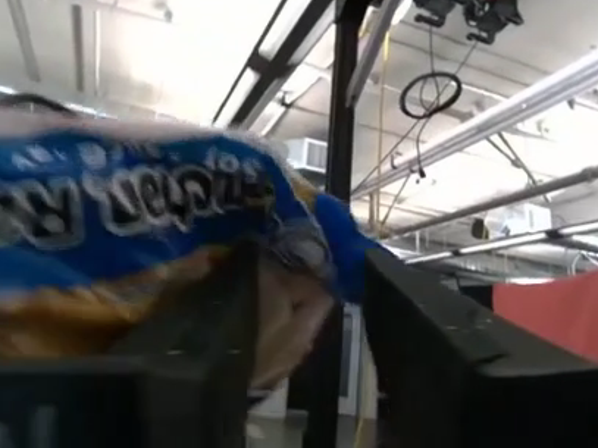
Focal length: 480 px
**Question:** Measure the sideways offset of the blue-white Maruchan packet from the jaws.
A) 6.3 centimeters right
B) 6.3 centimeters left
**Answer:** B) 6.3 centimeters left

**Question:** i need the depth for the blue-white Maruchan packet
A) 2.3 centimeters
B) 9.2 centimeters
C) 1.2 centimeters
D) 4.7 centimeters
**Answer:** B) 9.2 centimeters

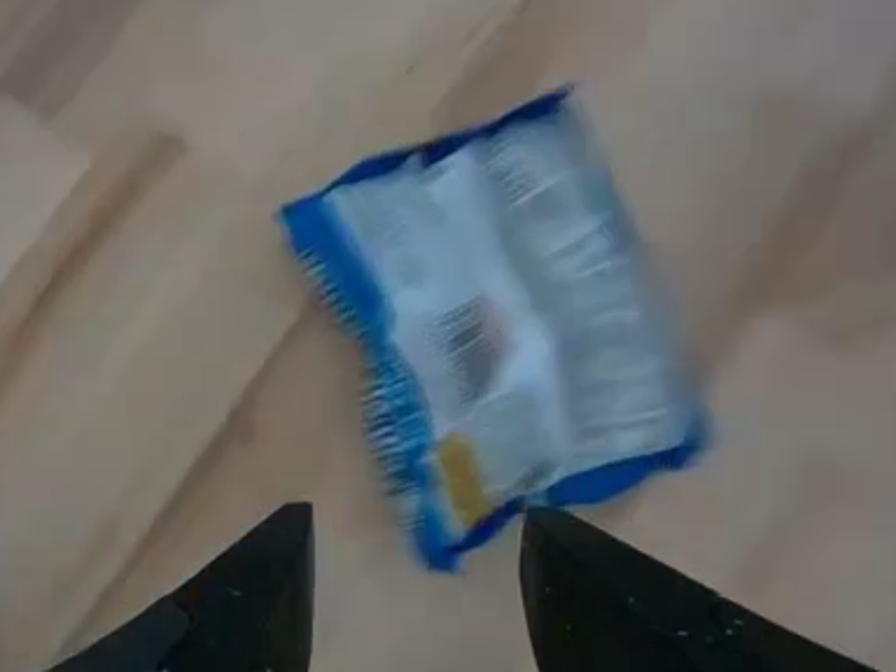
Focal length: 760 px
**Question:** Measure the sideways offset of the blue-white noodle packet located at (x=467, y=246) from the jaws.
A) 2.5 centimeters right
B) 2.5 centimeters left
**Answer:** A) 2.5 centimeters right

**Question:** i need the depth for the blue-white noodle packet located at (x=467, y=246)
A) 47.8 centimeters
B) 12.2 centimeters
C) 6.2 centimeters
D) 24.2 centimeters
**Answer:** D) 24.2 centimeters

